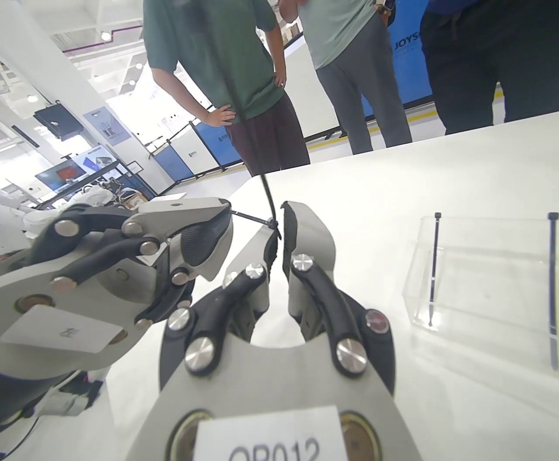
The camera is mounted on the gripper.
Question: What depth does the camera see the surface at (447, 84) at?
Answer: Approx. 62.1 cm

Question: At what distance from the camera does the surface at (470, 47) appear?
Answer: Approx. 53.7 cm

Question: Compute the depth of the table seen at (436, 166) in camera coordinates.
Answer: Approx. 30.1 cm

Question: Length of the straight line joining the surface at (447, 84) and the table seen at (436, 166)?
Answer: Approx. 55.3 cm

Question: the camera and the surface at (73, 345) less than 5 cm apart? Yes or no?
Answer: No

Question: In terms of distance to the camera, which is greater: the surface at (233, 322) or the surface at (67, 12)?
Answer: The surface at (67, 12)

